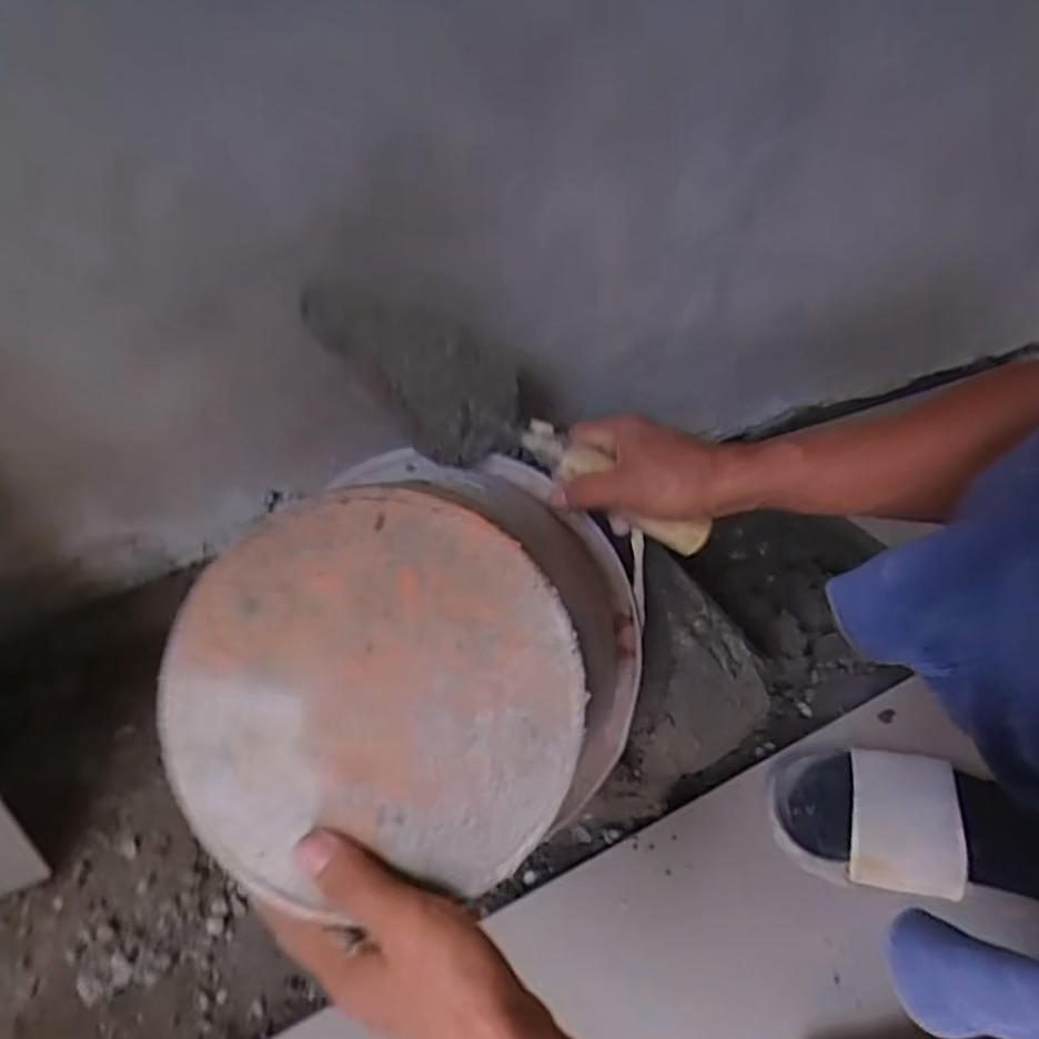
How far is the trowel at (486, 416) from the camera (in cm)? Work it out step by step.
Edge pixels: (370, 294), (682, 555)
Real span ~ 28.0 cm
Span in pixels = sqrt((682 - 370)**2 + (555 - 294)**2) = 407 px
Focal length ~ 700 px
Distance from the camera = focal length * real span / span in pixels = 700 * 28.0 / 407 = 48.2 cm
